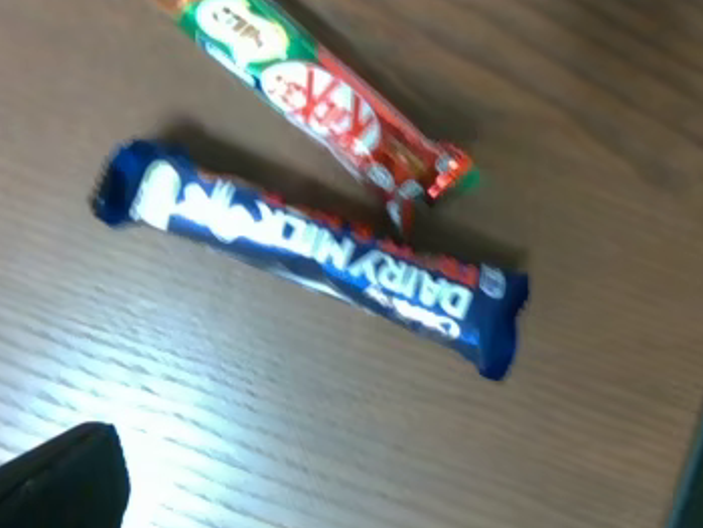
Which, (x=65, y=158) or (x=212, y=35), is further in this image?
(x=65, y=158)

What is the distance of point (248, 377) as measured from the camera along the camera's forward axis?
9.21 inches

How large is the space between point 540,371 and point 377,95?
0.376 feet

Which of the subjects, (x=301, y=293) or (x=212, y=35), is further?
(x=301, y=293)

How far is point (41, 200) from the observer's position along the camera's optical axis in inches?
9.06

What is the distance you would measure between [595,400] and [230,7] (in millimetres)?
185

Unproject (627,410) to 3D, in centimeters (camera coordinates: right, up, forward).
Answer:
(10.3, -5.4, 23.6)

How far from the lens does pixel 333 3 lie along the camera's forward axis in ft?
0.75

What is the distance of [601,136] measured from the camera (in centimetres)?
23.1

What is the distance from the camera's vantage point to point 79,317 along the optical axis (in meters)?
0.23

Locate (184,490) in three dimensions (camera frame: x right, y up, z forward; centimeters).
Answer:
(-5.6, -7.7, 23.5)

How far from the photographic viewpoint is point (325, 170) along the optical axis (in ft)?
0.76

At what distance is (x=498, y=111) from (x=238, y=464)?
154mm

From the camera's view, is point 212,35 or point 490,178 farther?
point 490,178

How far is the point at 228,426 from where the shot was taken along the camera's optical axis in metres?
0.23

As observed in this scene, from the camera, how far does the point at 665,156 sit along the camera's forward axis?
0.761 ft

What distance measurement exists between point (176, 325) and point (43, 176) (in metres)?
0.07

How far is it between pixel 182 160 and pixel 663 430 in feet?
0.64

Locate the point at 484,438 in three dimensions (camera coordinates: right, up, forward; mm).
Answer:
(49, -63, 236)

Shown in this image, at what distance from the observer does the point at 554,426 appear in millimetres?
236
